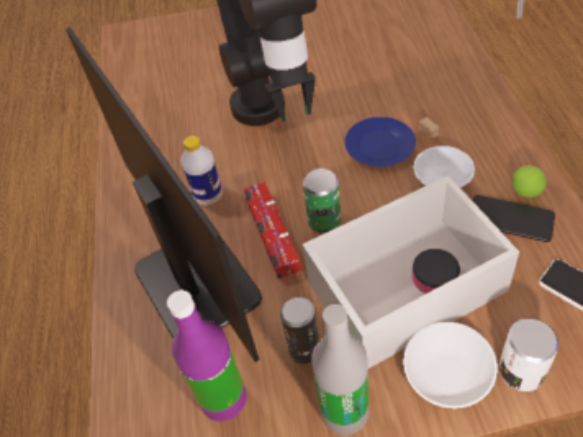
Would you say the bowl at 451,365 is behind the surface at 72,267, depth-wise, from the camera's view? Return a boolean.
False

Tell me which of the bottle at 200,172 and the surface at 180,339 is more distant from the lens.
The bottle at 200,172

Which lies at a shorter distance from the camera: the surface at 420,316 or the plate at 380,141?
The surface at 420,316

